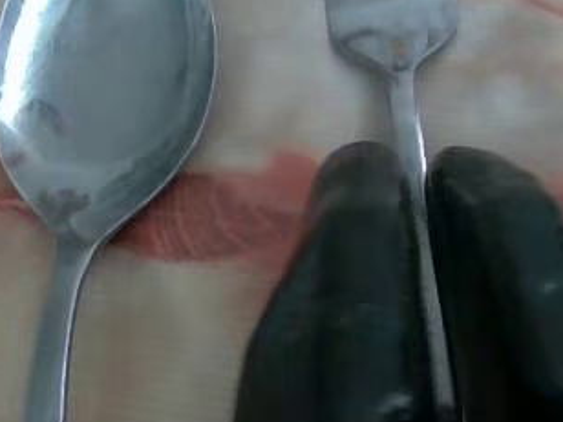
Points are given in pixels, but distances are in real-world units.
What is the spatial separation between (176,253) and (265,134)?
0.024 metres

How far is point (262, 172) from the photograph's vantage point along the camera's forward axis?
4.67 inches

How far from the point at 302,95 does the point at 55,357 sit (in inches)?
2.14

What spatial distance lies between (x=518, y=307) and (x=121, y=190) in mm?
64

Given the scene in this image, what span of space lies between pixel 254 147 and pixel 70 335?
0.039m

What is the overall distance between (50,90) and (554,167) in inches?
3.05

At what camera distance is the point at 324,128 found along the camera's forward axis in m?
0.119

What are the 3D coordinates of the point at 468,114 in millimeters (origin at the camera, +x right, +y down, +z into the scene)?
(30, -15, 114)

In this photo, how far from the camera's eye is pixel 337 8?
5.11 inches

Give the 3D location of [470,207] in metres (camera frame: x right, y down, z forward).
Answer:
(0.022, 0.000, 0.087)

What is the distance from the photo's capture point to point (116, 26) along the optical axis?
0.387 feet

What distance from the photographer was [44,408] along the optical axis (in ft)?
0.353

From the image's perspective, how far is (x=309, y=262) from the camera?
0.256ft

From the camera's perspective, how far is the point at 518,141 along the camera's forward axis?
0.110 meters

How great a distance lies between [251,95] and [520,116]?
0.045 meters

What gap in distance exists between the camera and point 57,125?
0.115 metres

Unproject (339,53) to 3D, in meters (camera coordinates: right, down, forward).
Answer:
(0.010, -0.027, 0.125)

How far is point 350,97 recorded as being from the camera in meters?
0.121
